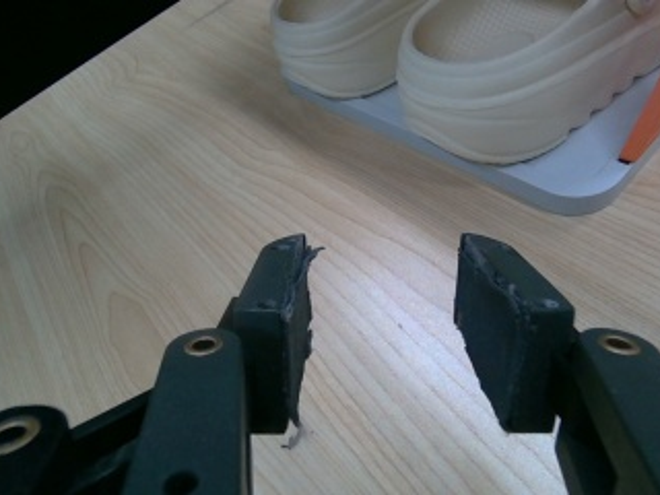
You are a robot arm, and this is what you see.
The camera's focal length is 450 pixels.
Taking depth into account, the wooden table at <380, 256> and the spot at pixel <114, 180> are 22 cm apart.
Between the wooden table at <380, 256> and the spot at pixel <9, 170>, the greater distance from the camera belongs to the spot at pixel <9, 170>.
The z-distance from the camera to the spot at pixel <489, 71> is 18 cm.
